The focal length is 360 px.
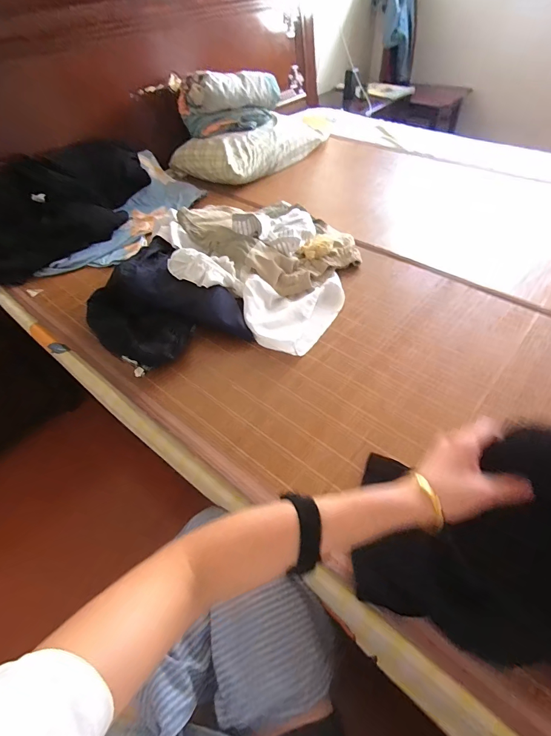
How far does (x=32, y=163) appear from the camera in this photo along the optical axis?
972 mm

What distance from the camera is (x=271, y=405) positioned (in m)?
0.674

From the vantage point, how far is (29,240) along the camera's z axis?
0.995 meters

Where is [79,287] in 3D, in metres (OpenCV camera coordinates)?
(-0.494, -0.202, 0.913)

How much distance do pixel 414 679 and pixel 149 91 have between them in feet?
5.259

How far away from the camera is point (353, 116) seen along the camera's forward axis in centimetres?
166.8

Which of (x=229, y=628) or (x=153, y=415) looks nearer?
(x=229, y=628)

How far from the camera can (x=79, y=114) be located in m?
1.295

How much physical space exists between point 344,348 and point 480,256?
56.8cm

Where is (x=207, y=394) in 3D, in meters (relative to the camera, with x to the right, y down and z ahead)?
(-0.131, 0.051, 0.701)

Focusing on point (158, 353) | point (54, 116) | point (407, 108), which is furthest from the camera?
point (407, 108)

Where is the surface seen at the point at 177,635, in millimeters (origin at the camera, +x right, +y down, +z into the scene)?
(-79, 214, 290)

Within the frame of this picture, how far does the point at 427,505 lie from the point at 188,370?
527 millimetres

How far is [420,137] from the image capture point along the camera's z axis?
1524 millimetres

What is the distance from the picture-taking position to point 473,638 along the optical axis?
0.438 m

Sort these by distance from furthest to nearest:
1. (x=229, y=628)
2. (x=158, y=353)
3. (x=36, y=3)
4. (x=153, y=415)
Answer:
(x=36, y=3), (x=158, y=353), (x=153, y=415), (x=229, y=628)

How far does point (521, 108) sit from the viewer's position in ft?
6.920

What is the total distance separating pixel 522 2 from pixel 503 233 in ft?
5.719

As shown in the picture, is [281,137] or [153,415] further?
[281,137]

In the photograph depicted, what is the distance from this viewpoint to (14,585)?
1.150 meters

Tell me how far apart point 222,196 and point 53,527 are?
127.5cm

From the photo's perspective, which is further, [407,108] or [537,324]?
[407,108]

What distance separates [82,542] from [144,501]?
23.1 centimetres
